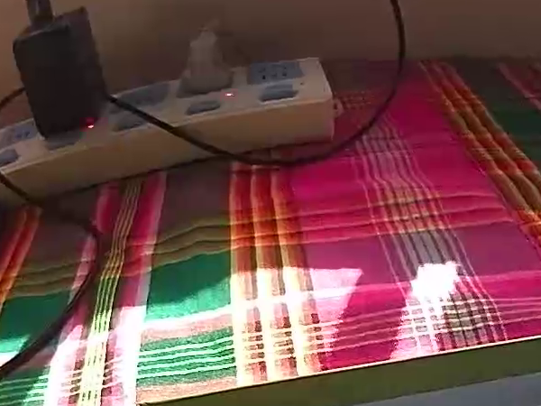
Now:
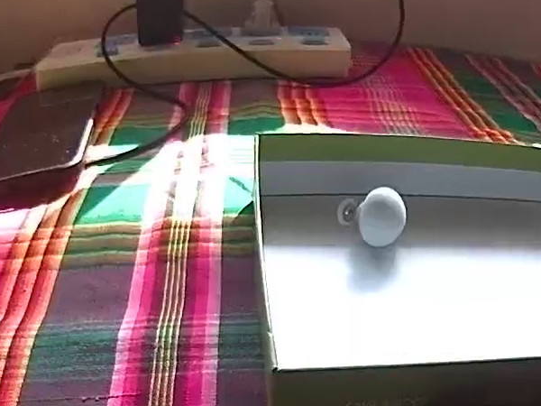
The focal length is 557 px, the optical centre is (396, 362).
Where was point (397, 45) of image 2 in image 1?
[403, 64]
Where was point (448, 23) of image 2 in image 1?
[469, 23]
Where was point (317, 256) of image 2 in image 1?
out of view
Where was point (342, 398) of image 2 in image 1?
out of view
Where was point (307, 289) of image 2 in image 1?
out of view
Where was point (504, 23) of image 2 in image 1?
out of view
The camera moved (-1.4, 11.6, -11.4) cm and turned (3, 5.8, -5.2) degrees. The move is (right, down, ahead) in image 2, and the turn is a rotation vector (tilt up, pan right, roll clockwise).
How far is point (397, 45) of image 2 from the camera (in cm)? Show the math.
Match in image 1: (403, 64)
Lens distortion: too large to triangulate
Estimated depth ≈ 49.4 cm
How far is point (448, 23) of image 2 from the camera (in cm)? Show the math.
Match in image 1: (469, 23)
Lens distortion: too large to triangulate
Estimated depth ≈ 49.3 cm
